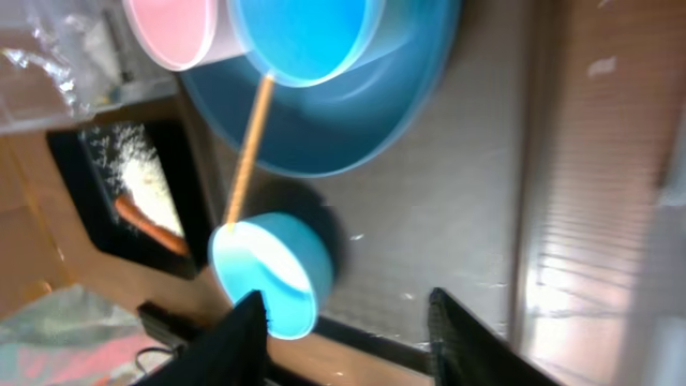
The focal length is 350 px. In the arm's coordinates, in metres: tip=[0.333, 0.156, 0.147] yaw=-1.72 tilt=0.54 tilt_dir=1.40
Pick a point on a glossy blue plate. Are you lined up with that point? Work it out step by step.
Glossy blue plate: pixel (337, 121)
Going straight down, the gripper lands at: (470, 161)
Error right in the picture ≈ -0.093 m
Error up in the picture ≈ 0.015 m
Picture right, in the arm's axes = (cos(yaw), sin(yaw)) = (cos(-1.72), sin(-1.72)) = (-0.149, -0.989)
Picture up, in the arm's axes = (-sin(yaw), cos(yaw)) = (0.989, -0.149)
Move = error right × picture right + error up × picture up = -0.093 × (-0.149, -0.989) + 0.015 × (0.989, -0.149) = (0.029, 0.090) m
Goal = tip + move = (0.333, 0.156) + (0.029, 0.090) = (0.362, 0.246) m
Distance to move = √(0.029² + 0.090²) = 0.095 m
Lined up (within 0.02 m)? 0.095 ≥ 0.02, so no
